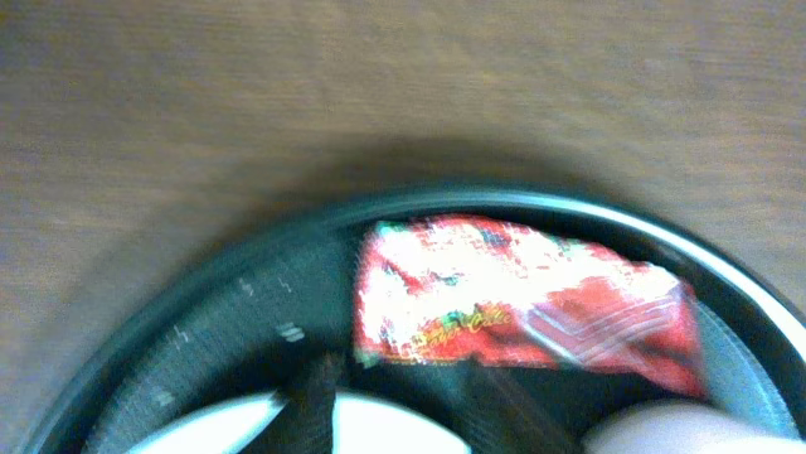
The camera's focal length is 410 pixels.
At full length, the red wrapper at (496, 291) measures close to 136 millimetres.
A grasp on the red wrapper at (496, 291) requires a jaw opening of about 53 millimetres.
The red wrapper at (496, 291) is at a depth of 154 millimetres.
